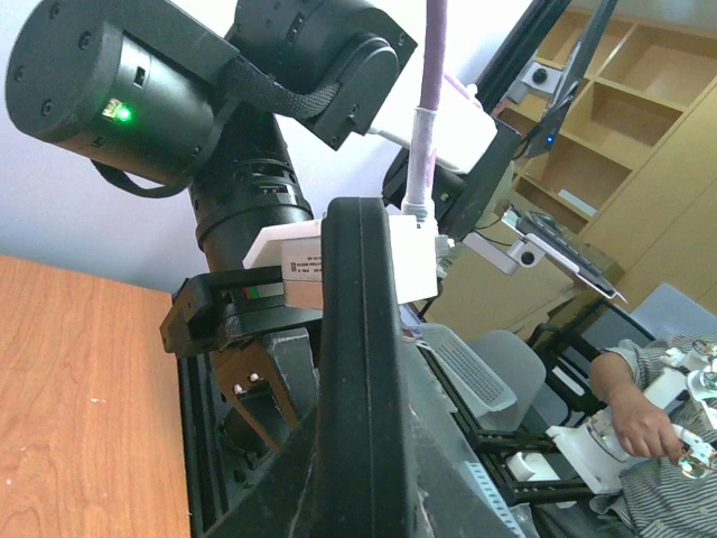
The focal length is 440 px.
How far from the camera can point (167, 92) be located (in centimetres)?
17.4

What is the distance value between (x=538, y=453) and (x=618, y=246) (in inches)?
101.15

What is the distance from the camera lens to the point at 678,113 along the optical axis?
284.5 centimetres

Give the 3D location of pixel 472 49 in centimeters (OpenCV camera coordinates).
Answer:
(17.4, -32.7, 64.6)

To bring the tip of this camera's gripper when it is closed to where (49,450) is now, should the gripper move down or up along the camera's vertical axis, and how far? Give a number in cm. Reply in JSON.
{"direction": "down", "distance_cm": 13.5}

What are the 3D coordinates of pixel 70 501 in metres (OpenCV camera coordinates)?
(-0.253, 0.205, 0.385)

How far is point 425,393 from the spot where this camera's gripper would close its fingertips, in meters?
0.813

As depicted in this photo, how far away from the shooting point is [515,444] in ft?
2.819

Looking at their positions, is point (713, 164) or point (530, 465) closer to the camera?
point (530, 465)

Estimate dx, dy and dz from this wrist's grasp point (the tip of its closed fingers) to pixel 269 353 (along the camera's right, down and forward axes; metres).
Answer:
(-0.035, -0.002, 0.079)

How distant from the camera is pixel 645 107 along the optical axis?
2.949m

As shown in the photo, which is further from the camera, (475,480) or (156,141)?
(156,141)

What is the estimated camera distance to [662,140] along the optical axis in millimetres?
2858

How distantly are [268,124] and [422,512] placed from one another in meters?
0.207

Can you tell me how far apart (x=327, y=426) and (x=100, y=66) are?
161 millimetres

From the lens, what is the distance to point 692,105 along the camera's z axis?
2.792 metres

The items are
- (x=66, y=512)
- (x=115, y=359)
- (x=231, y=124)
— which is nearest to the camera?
(x=231, y=124)

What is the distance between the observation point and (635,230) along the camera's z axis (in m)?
2.915

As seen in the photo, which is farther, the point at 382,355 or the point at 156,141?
the point at 156,141

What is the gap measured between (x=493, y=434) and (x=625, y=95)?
3.112 meters

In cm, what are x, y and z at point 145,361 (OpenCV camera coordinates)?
(-27.0, 11.7, 56.1)

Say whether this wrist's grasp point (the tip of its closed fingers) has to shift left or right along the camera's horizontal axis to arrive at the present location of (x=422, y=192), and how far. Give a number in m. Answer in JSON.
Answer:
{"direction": "right", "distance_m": 0.024}

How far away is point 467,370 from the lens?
1363 millimetres

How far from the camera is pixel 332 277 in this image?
0.082 meters

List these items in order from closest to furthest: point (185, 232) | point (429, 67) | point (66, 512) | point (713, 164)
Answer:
point (429, 67) → point (66, 512) → point (185, 232) → point (713, 164)

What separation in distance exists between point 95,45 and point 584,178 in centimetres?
347.5

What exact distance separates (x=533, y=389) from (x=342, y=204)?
1481 millimetres
